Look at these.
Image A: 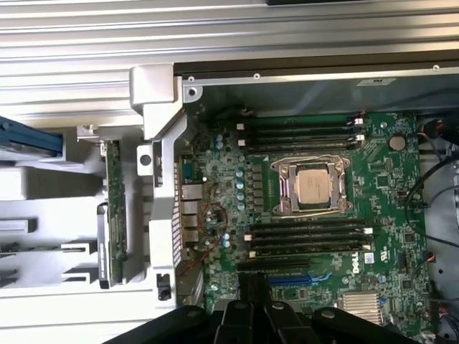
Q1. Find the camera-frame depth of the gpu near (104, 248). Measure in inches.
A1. approx. 11.6 inches

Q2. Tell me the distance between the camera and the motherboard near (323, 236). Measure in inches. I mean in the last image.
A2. approx. 13.9 inches

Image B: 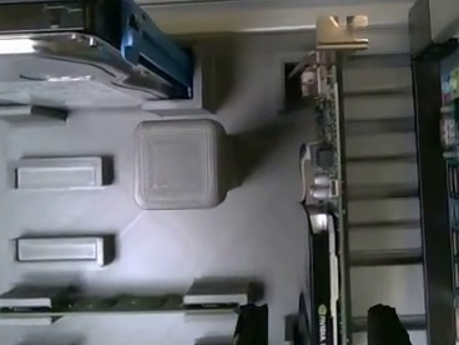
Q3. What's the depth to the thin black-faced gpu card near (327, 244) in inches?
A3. approx. 8.6 inches

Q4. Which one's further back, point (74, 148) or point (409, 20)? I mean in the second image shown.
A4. point (74, 148)

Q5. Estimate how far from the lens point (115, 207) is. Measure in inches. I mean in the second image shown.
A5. approx. 12.3 inches

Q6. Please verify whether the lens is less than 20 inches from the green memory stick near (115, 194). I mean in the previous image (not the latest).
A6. yep

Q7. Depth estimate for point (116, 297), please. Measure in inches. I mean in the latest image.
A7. approx. 12.4 inches

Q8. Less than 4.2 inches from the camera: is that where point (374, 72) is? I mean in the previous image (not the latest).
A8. nope

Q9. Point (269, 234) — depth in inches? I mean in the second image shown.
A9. approx. 11.7 inches

